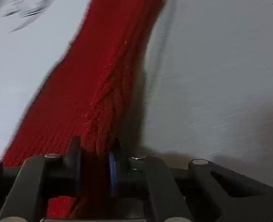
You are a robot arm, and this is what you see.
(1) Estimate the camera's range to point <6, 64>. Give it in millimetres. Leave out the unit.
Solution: 303
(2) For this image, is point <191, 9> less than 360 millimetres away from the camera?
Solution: Yep.
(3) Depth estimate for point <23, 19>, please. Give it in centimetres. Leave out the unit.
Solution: 33.1
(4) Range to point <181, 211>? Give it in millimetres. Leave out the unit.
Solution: 67
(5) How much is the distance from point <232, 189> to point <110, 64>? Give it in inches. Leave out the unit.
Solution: 4.8
